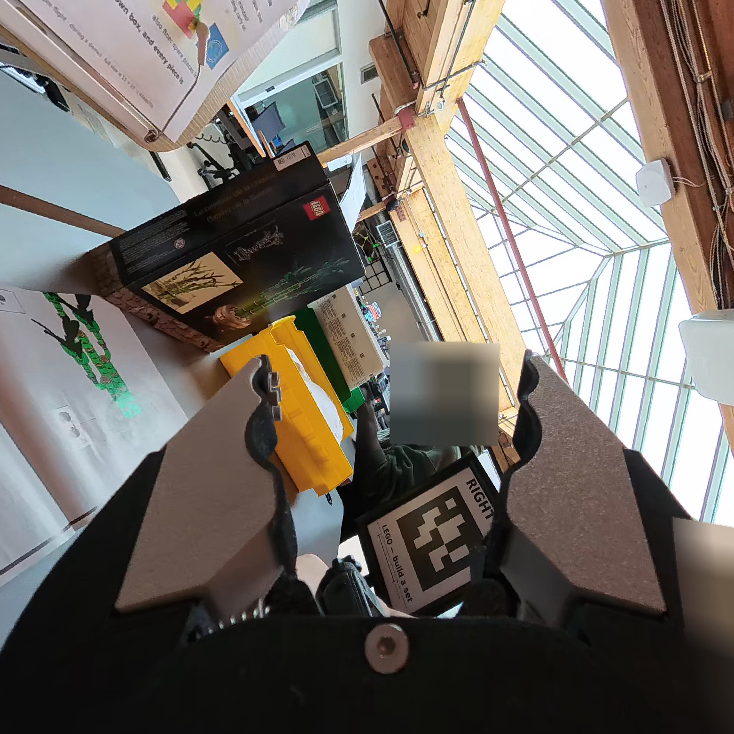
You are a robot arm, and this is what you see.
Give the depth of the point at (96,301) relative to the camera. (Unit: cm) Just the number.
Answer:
40.5
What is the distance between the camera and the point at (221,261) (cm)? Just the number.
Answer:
43.5
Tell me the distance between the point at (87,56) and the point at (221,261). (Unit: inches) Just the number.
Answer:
7.4
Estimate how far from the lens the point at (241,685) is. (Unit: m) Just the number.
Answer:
0.046
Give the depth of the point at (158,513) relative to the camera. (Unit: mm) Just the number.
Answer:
76
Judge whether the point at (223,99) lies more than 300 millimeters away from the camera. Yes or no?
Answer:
yes
